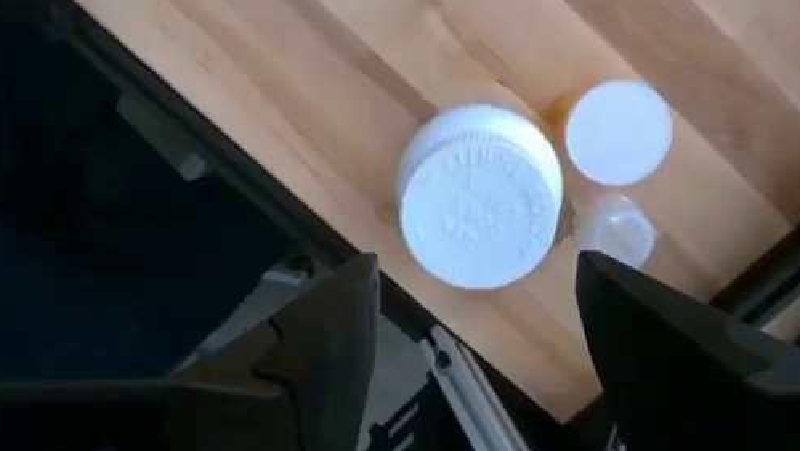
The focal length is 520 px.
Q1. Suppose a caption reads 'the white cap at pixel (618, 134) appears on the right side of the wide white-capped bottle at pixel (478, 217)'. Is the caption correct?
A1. yes

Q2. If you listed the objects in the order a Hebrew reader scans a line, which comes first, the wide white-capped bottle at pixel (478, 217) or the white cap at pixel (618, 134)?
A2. the white cap

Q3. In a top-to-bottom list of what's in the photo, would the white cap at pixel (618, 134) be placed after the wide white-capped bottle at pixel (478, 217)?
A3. no

